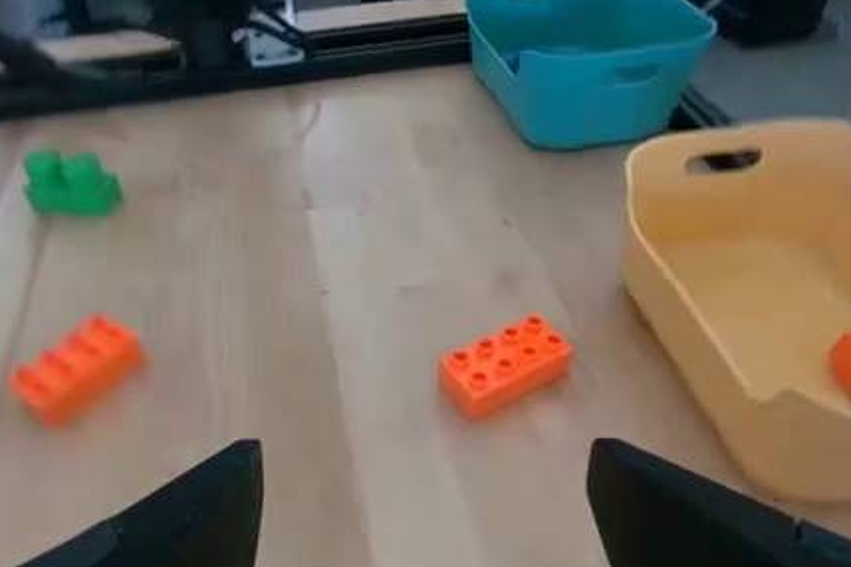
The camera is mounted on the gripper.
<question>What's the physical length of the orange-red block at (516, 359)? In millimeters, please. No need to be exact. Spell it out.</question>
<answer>sixty-six millimetres</answer>
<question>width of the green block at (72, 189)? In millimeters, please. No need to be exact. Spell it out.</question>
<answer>forty millimetres</answer>
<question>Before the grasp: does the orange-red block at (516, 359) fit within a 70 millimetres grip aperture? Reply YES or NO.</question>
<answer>YES</answer>
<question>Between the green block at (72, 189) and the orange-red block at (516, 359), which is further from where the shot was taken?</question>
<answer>the green block</answer>
